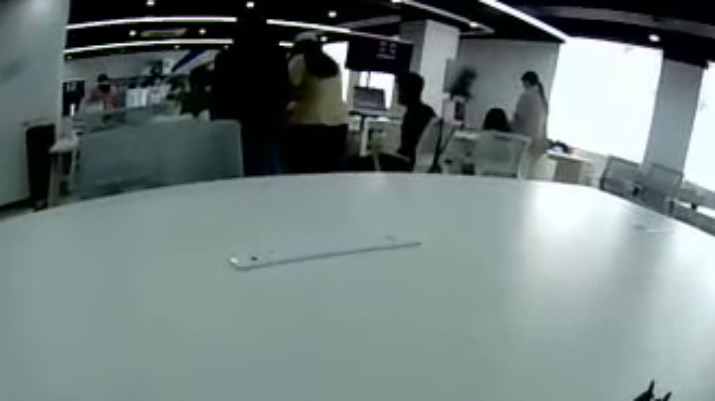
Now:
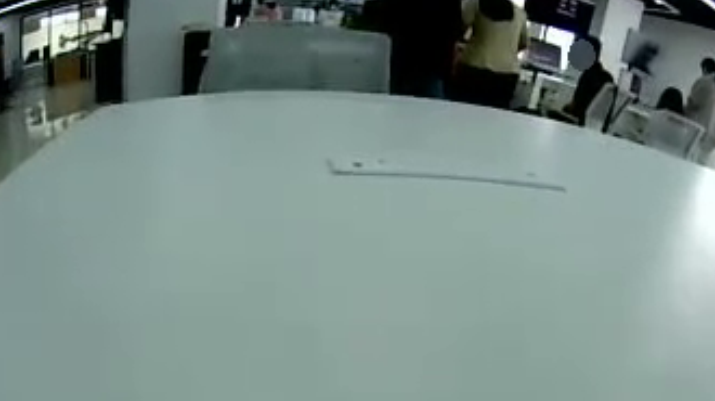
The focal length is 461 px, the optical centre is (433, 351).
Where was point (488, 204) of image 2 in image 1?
[376, 267]
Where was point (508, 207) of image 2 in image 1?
[391, 266]
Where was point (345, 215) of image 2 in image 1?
[275, 299]
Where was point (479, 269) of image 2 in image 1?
[391, 320]
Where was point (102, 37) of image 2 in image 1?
out of view
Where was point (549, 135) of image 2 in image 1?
[398, 189]
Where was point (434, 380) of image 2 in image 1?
[394, 400]
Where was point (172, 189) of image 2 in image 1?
[117, 299]
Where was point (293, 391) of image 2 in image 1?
out of view
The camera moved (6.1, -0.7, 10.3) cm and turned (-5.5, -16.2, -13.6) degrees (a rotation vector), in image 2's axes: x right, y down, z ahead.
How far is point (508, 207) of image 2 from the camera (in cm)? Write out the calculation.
In image 1: (391, 266)
Lens distortion: too large to triangulate
Depth ≈ 42.0 cm
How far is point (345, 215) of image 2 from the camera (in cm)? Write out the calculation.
In image 1: (275, 299)
Lens distortion: too large to triangulate
Depth ≈ 35.3 cm
